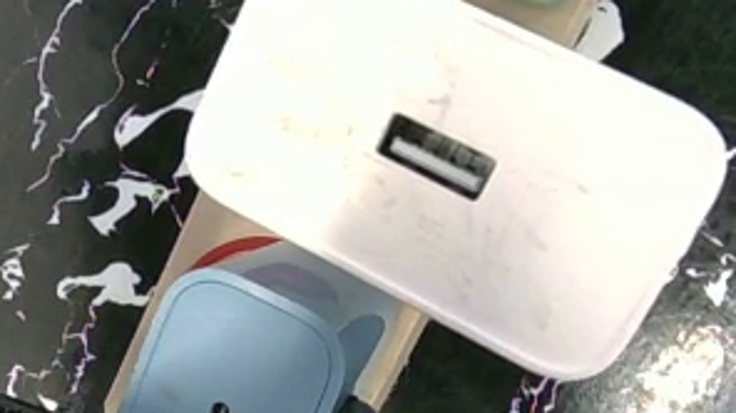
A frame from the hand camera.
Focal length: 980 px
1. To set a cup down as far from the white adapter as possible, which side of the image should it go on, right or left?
Left.
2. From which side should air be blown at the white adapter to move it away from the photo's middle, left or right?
Left.
